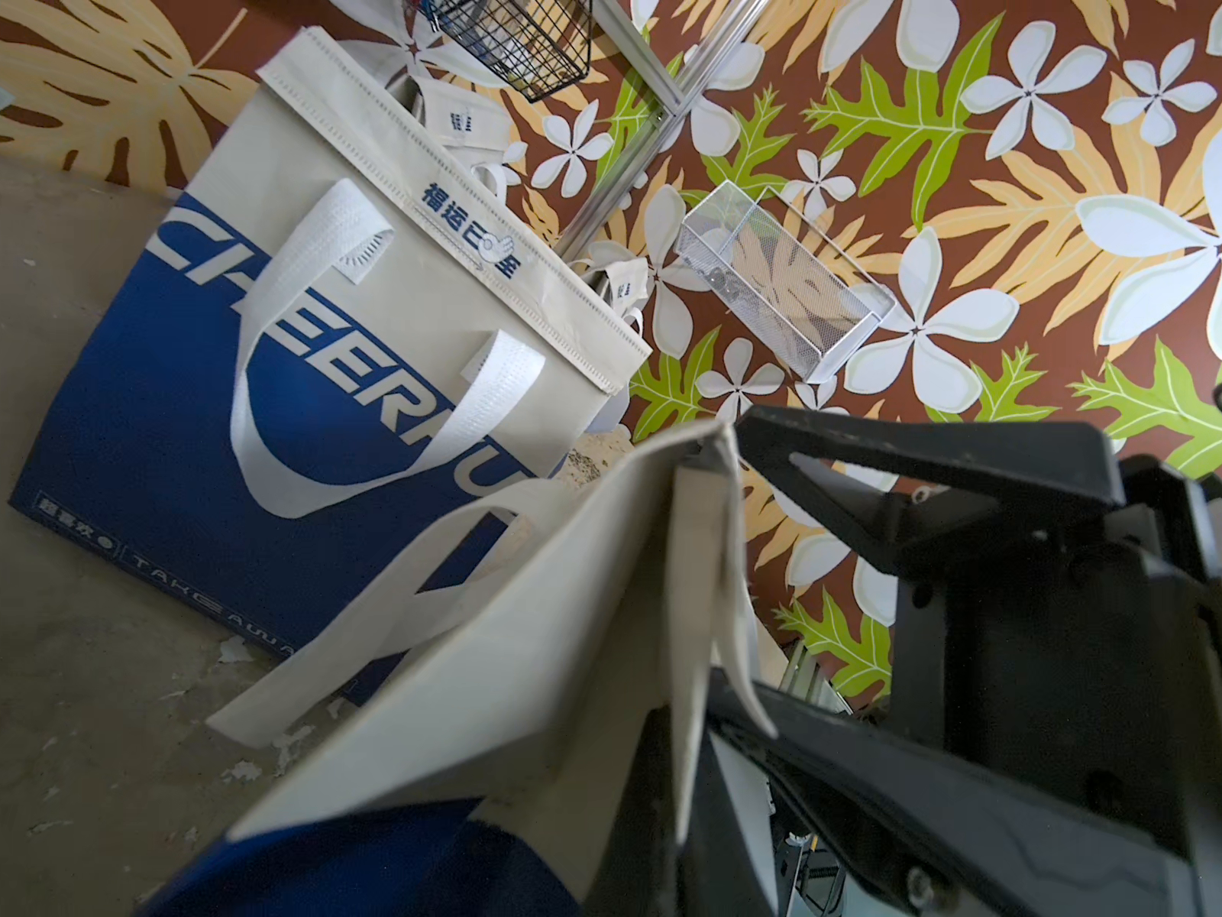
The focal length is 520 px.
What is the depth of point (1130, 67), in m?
0.594
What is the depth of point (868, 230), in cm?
72.5
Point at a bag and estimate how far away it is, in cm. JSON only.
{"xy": [290, 406], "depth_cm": 25.5}
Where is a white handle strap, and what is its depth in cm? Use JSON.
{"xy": [341, 237], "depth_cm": 22.0}
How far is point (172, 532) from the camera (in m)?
0.267
